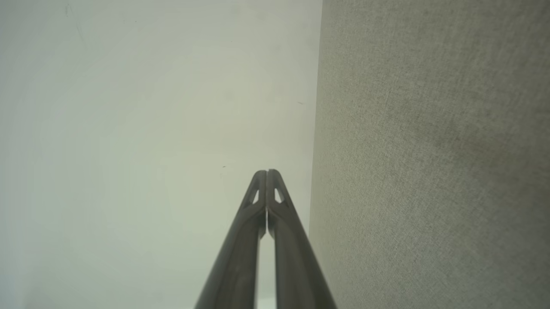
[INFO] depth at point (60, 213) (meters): 0.50
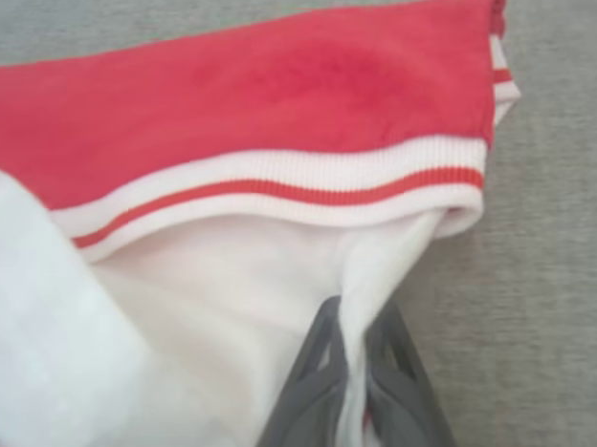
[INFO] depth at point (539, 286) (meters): 0.10
